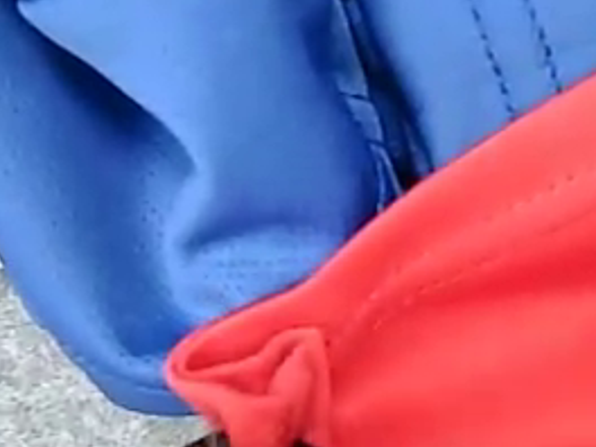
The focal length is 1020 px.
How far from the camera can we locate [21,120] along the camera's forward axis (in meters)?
0.12

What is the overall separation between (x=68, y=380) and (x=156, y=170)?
0.208ft

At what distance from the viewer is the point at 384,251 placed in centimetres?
12.6

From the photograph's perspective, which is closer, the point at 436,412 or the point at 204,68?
the point at 204,68

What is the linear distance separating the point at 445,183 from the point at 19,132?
0.05 m

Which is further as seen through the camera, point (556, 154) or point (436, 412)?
point (436, 412)

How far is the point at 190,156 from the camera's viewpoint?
114 millimetres

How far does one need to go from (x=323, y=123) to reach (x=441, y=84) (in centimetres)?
1.6

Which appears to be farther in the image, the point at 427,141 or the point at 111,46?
the point at 427,141

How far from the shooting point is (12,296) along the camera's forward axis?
0.17 metres

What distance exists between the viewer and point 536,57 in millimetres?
125

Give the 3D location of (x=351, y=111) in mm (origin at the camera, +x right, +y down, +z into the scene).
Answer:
(7, -14, 133)

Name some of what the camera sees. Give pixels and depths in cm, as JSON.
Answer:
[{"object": "blue shirt", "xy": [188, 66], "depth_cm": 10.7}]

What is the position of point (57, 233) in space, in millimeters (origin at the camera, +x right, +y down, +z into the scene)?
(-29, 1, 124)

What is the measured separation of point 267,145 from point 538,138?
3.2cm

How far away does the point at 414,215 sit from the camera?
0.406 feet

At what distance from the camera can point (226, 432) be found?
0.13m

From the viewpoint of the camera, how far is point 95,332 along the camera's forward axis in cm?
12.6
